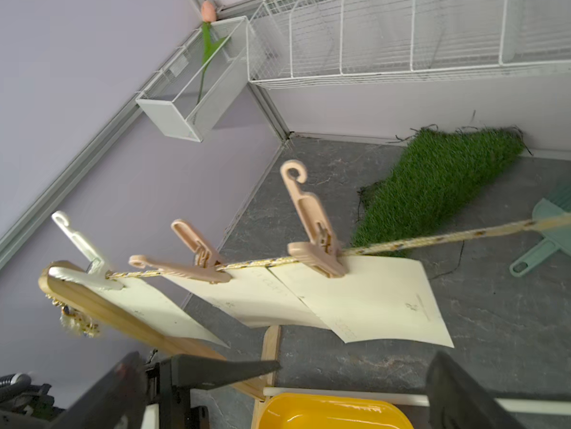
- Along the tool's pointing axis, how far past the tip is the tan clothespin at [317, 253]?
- About 8.0 centimeters along the axis.
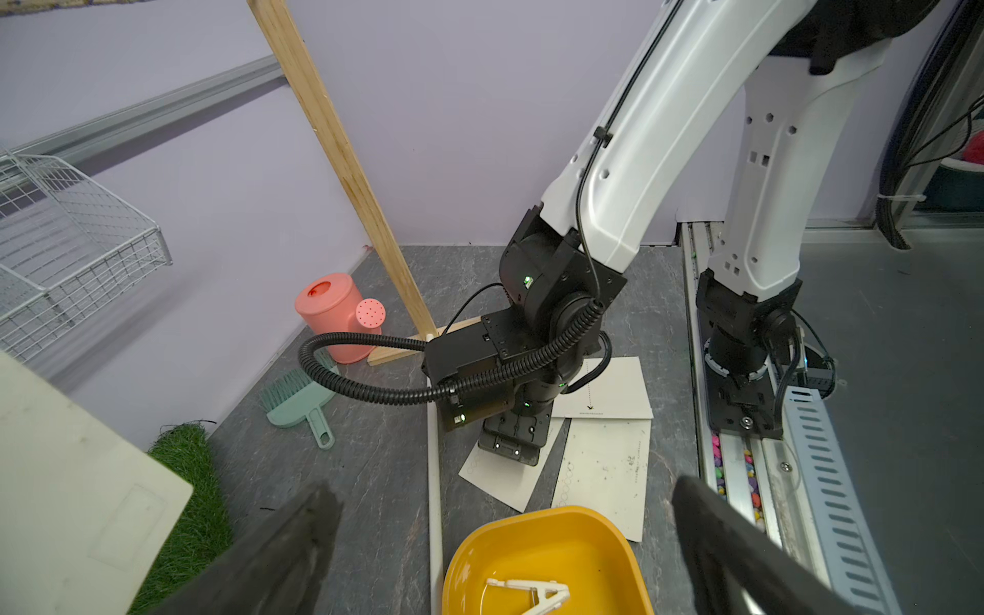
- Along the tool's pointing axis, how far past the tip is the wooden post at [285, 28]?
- About 30.9 centimeters along the axis.
